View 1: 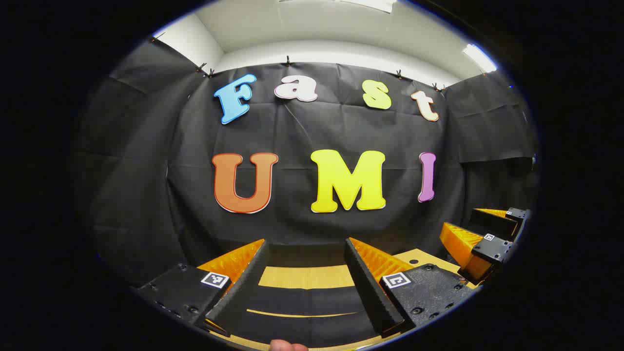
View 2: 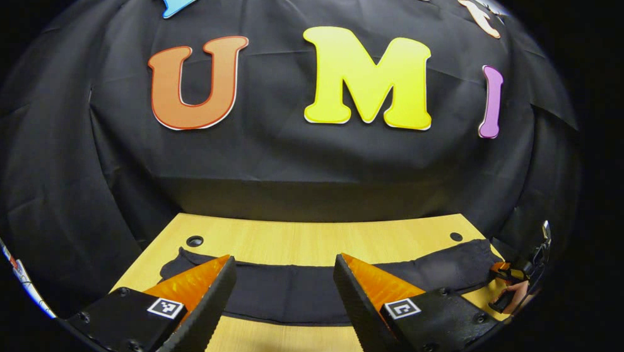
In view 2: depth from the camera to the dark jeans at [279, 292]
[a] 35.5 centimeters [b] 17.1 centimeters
a
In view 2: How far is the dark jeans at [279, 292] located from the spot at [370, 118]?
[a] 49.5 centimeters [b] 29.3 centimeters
a
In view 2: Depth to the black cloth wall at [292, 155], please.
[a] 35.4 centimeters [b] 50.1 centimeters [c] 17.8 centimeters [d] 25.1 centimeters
b
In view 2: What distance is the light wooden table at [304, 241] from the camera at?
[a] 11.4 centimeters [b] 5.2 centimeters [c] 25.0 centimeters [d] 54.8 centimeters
d
